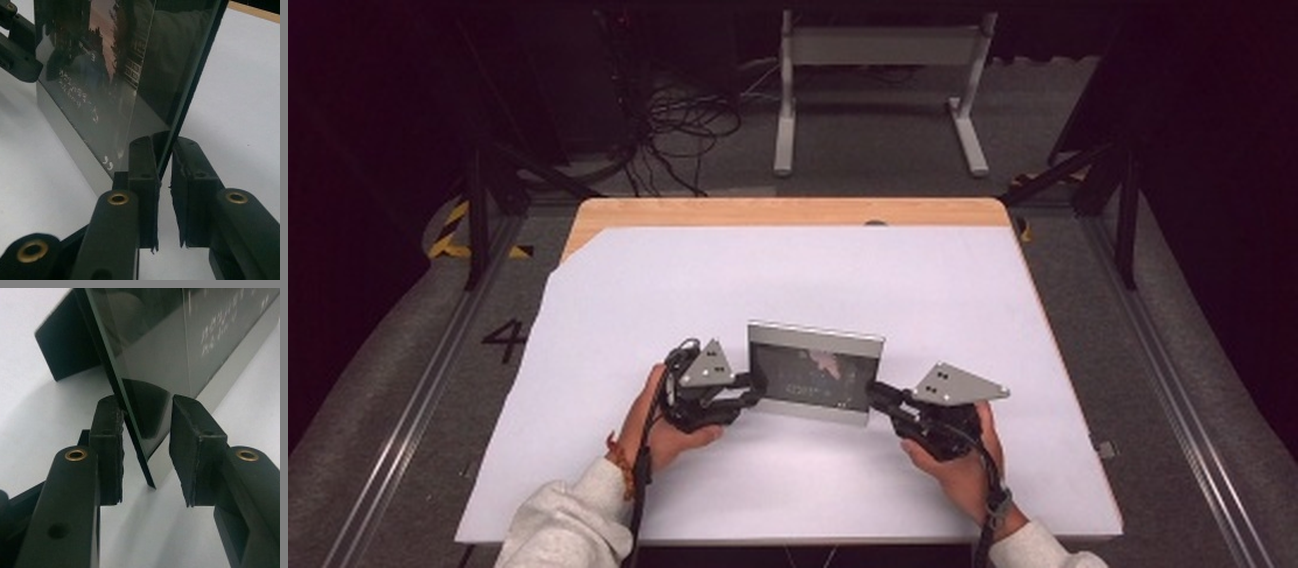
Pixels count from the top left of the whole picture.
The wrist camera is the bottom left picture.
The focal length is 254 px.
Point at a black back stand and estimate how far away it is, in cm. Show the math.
Position in the image: (65, 340)
Endpoints: (53, 312), (77, 373)
Size in the image = sqrt((77 - 53)^2 + (373 - 312)^2) = 66 px
Real size ≈ 4.1 cm
Distance from the camera = focal length * real size / size in the image = 254 * 4.1 / 66 = 15.8 cm
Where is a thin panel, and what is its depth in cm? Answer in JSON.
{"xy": [165, 340], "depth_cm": 9.0}
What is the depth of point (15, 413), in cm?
15.9
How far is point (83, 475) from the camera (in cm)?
6.7
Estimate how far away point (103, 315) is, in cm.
7.0
